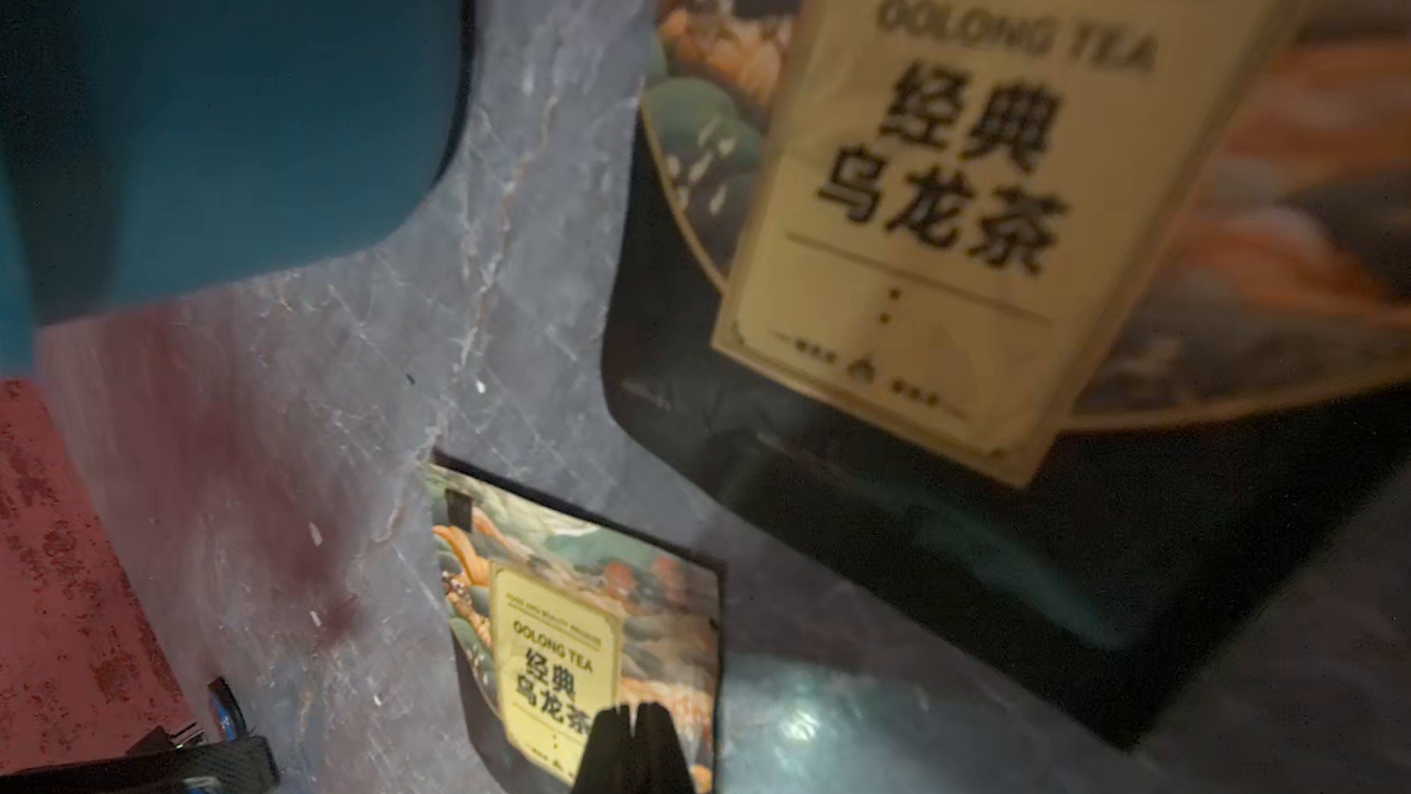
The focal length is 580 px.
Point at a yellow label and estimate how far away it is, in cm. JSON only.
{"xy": [1028, 57], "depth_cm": 5.1}
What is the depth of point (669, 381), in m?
0.086
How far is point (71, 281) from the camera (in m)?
0.066
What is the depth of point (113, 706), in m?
0.565
